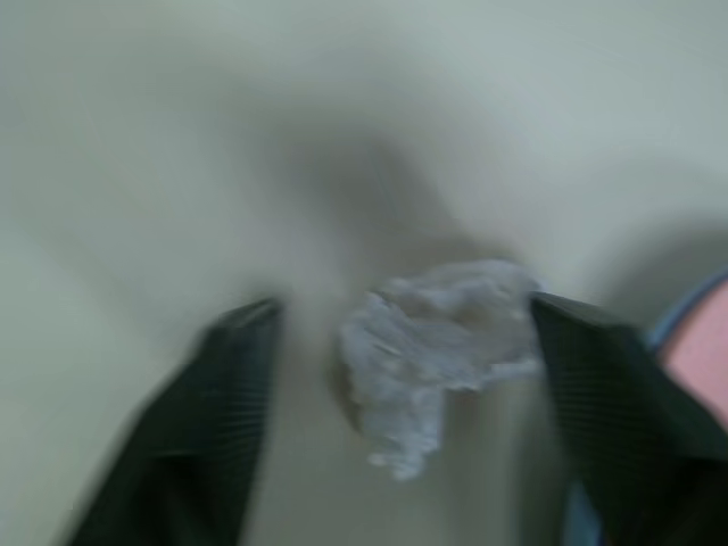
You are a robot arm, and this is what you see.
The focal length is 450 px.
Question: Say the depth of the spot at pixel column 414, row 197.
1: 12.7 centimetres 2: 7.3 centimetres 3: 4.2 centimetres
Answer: 1

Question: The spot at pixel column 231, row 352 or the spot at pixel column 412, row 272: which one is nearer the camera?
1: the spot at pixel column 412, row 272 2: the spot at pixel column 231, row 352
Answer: 2

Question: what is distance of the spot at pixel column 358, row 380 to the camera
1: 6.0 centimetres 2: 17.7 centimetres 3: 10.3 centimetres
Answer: 3

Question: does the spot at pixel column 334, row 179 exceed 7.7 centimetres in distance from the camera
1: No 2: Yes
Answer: 2

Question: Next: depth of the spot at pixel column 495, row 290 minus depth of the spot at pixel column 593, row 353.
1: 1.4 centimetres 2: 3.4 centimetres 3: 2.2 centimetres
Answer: 2

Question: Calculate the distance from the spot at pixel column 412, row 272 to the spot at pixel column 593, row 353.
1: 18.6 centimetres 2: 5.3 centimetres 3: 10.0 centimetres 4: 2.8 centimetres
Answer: 2

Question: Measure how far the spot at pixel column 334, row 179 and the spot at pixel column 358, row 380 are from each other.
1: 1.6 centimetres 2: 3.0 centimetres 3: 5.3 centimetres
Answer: 3

